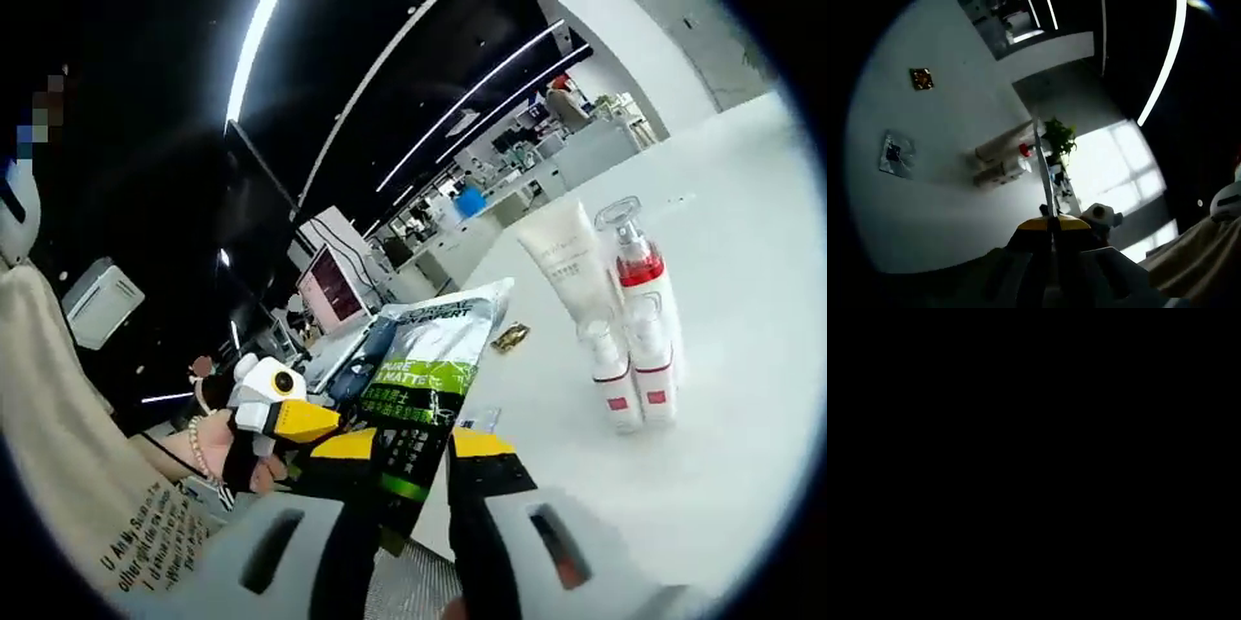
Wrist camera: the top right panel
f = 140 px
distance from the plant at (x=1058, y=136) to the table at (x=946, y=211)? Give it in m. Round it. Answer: 0.99
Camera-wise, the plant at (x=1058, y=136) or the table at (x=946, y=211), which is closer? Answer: table
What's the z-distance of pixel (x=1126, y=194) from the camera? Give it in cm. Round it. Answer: 202
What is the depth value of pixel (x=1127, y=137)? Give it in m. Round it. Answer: 2.30
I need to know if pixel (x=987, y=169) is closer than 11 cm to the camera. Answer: no
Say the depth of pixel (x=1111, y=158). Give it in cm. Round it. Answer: 227
